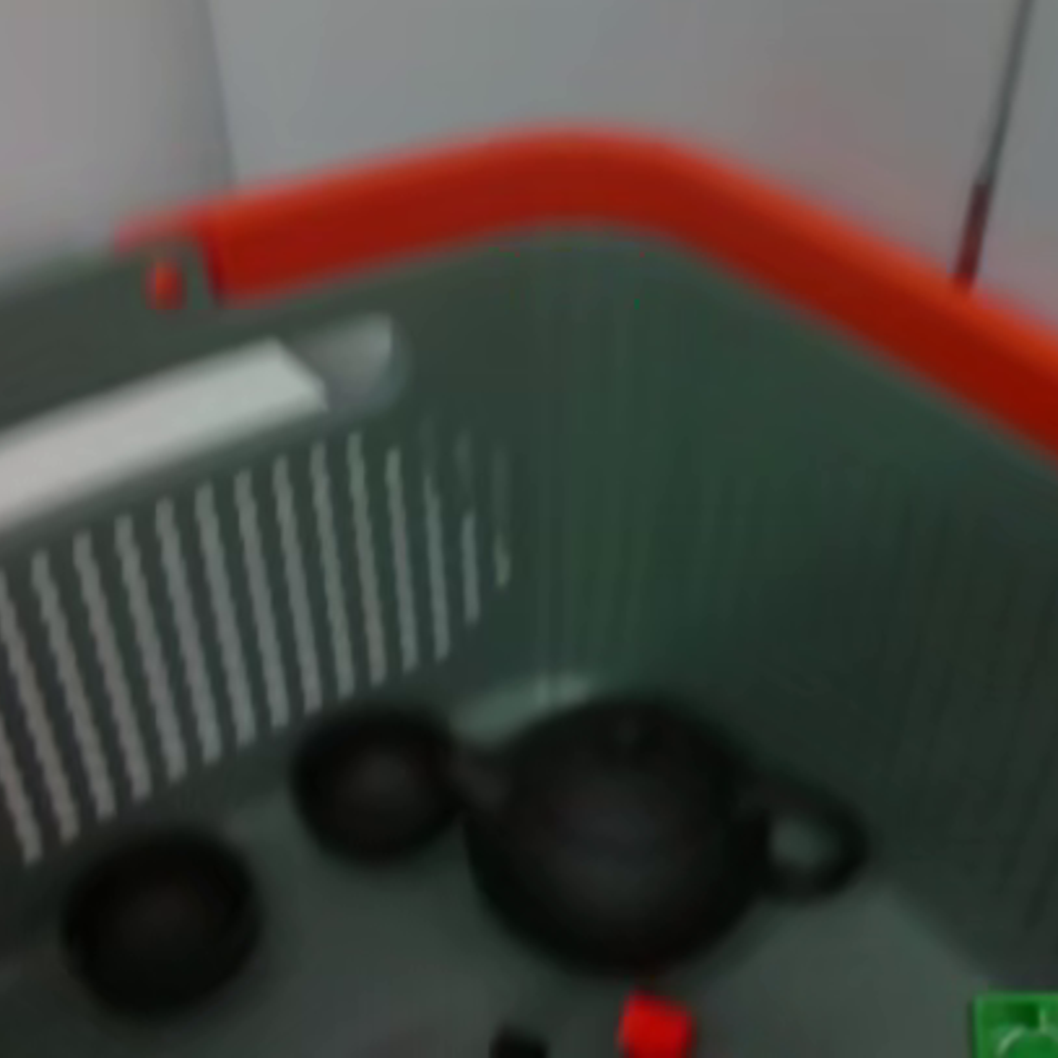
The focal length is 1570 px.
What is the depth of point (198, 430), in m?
0.59
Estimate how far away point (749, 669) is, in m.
0.46
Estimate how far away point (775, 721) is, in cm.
45.6
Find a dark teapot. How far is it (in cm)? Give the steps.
Pixel: (622, 835)
Opposite edges: (486, 896), (759, 774)
Apparent size = √((759 - 486)² + (896 - 774)²) = 299 px
True size ≈ 8.0 cm
Depth = focal length × true size / apparent size = 1570 × 8.0 / 299 = 42.0 cm
